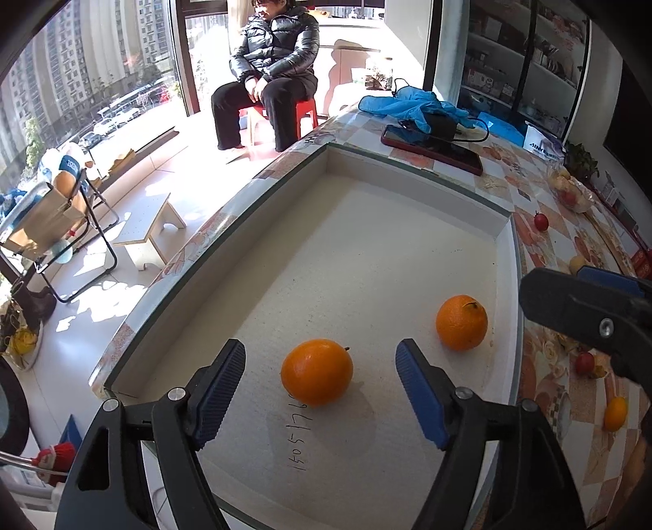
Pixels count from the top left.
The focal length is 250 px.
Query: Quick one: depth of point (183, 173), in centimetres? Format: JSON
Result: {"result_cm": 127.3}
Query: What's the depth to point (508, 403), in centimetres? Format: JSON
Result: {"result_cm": 9.7}
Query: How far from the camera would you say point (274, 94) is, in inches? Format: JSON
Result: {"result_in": 34.8}
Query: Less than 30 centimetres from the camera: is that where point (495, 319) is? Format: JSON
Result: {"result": true}
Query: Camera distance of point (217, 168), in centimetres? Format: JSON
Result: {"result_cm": 126.6}
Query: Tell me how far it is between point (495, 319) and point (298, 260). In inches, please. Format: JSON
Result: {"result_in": 6.4}
